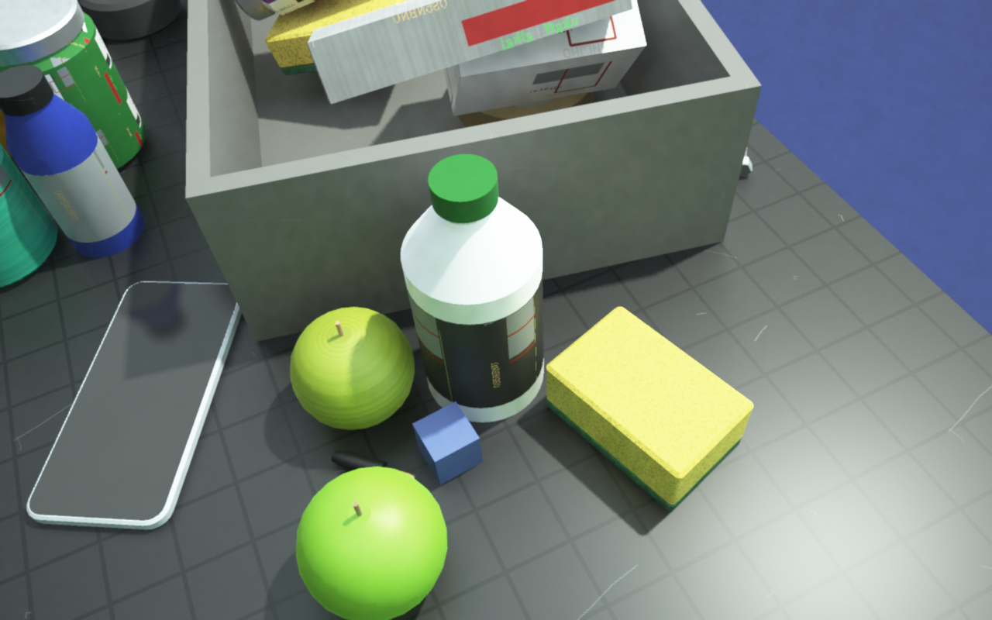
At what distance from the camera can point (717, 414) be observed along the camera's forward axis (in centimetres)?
39.8

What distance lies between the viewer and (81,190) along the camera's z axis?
498mm

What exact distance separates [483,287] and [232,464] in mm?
183

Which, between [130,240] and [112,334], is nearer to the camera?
[112,334]

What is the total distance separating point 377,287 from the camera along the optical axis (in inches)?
18.81

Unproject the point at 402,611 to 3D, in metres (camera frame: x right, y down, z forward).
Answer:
(-0.041, 0.133, 0.357)

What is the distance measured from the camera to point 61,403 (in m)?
0.470

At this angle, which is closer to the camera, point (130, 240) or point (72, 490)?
point (72, 490)

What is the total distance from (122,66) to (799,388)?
0.586m

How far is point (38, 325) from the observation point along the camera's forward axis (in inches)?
19.99

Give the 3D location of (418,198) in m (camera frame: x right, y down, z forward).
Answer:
(-0.042, -0.059, 0.431)

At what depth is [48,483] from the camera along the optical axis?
429 millimetres

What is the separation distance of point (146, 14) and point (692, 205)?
49.6cm

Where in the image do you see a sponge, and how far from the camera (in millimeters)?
(646, 405), 403 millimeters

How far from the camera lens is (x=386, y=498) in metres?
0.355

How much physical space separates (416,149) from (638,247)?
0.545 feet

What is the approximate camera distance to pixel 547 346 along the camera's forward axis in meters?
0.477

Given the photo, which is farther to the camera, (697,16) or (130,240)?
(130,240)
